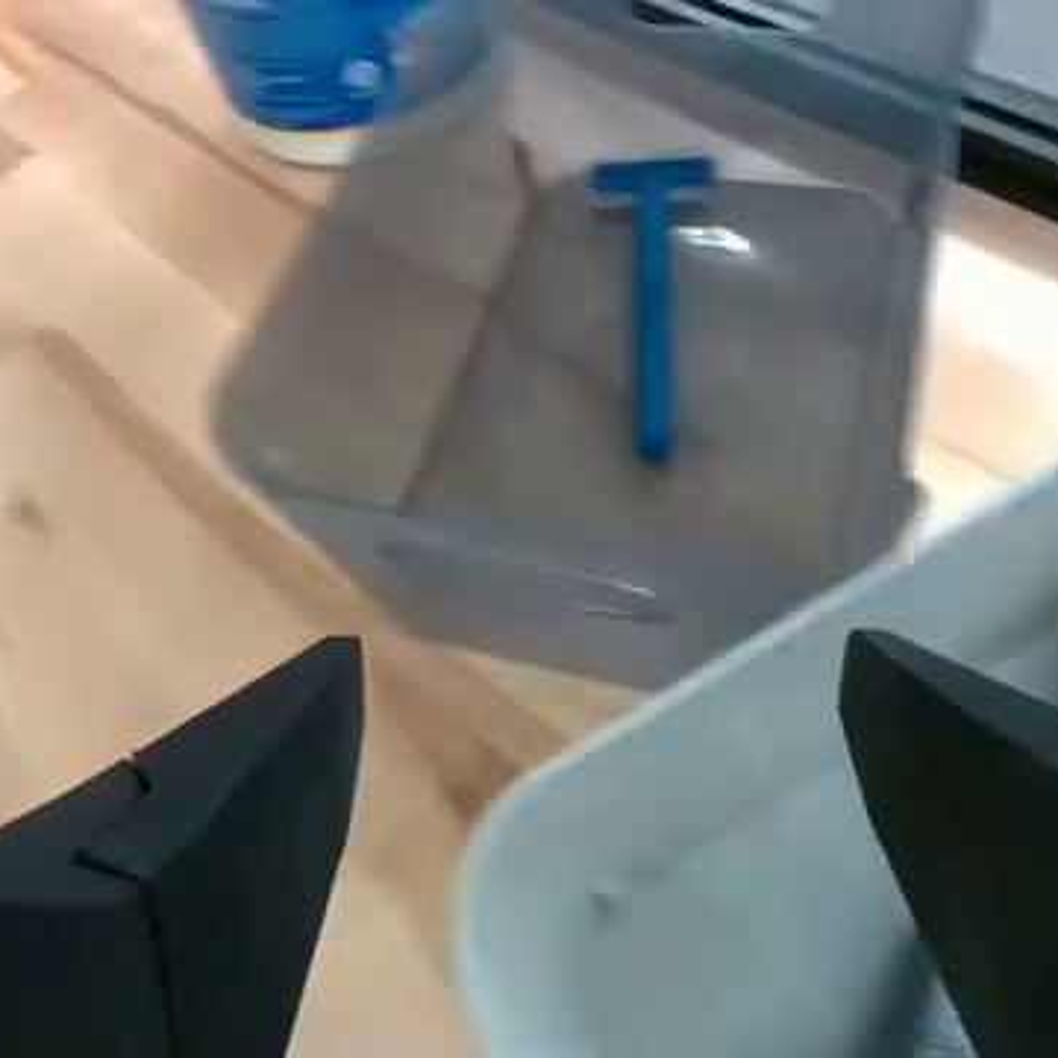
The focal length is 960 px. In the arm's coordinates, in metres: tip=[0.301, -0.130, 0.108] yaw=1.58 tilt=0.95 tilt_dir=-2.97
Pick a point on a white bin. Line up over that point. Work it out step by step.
White bin: at (686, 921)
Where the gripper would land: (697, 898)
Error right in the picture ≈ -0.003 m
Error up in the picture ≈ -0.004 m
Picture right, in the arm's axes = (cos(yaw), sin(yaw)) = (cos(1.58), sin(1.58)) = (-0.009, 1.000)
Picture up, in the arm's axes = (-sin(yaw), cos(yaw)) = (-1.000, -0.009)
Move = error right × picture right + error up × picture up = -0.003 × (-0.009, 1.000) + (-0.004) × (-1.000, -0.009) = (0.004, -0.003) m
New position = tip + move = (0.301, -0.130) + (0.004, -0.003) = (0.305, -0.133) m
Distance to move = √(0.004² + (-0.003)²) = 0.005 m
Lined up already (within 0.02 m)? 0.005 < 0.02, so yes
